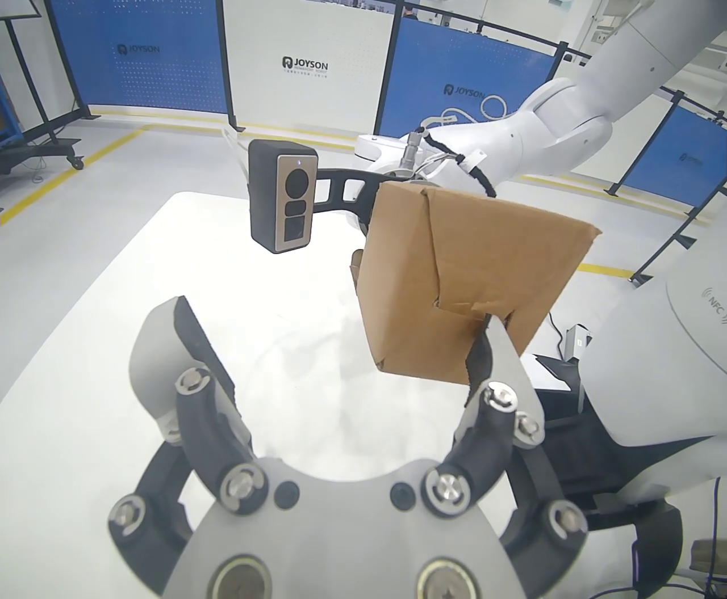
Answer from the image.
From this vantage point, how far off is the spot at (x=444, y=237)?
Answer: It's about 0.110 m away.
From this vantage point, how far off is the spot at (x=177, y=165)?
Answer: It's about 2.013 m away.
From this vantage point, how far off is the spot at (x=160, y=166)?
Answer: It's about 1.959 m away.
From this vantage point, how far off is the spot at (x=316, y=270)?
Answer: It's about 0.511 m away.
